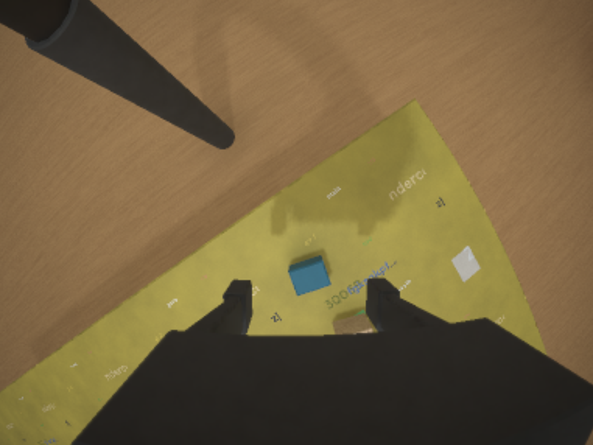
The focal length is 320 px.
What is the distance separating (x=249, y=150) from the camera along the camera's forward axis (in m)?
1.131

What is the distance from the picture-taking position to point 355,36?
1082 mm

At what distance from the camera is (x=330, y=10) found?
3.517ft

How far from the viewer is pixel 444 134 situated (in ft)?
3.650

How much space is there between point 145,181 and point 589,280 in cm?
219.1

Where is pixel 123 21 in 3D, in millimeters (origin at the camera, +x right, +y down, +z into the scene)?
(-788, -895, 1082)

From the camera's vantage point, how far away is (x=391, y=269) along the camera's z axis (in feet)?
0.877

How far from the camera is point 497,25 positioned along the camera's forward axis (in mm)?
1057

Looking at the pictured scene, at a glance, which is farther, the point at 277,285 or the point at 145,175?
the point at 145,175

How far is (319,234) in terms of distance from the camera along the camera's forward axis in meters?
0.265

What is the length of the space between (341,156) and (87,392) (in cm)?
39.1

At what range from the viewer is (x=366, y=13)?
1.070 m

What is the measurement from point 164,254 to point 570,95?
79.85 inches

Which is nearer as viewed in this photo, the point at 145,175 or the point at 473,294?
the point at 473,294

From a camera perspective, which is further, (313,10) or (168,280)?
(313,10)

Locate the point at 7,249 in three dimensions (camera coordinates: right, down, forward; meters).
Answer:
(-1.532, 0.188, 1.193)

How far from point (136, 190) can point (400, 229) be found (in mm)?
1154

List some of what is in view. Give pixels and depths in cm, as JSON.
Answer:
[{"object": "block", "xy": [308, 276], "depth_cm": 24.5}]
